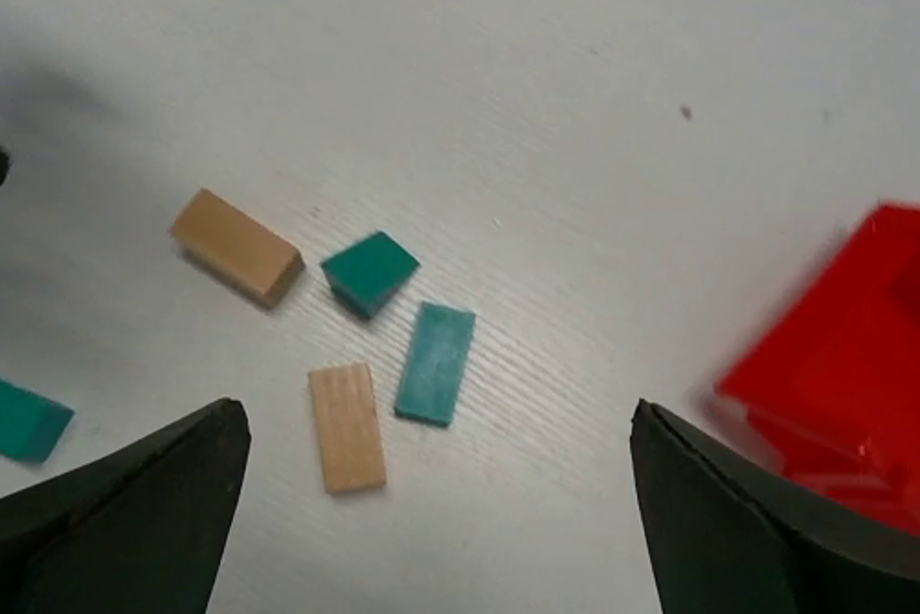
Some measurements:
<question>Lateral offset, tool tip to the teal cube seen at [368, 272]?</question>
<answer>1.5 in to the left</answer>
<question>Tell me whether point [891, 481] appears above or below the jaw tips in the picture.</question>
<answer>Below</answer>
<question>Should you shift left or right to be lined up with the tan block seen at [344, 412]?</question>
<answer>Left</answer>
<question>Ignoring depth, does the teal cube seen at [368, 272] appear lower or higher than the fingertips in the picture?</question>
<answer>Higher</answer>
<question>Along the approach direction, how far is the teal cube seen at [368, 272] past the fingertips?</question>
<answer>5.3 in</answer>
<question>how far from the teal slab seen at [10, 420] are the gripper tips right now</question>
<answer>8.7 in</answer>
